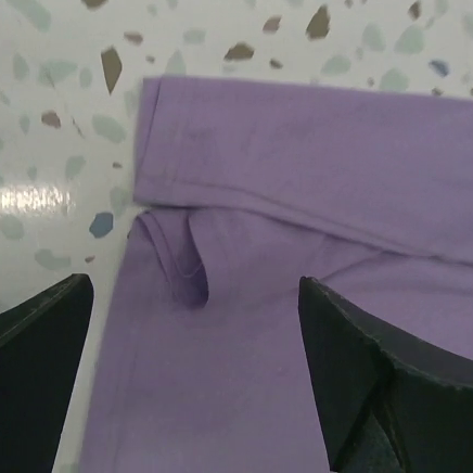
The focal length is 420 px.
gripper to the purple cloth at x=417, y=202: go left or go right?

right

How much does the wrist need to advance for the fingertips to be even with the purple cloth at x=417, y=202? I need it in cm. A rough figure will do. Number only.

11

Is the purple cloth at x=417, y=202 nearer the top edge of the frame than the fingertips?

yes

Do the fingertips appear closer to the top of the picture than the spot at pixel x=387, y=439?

yes

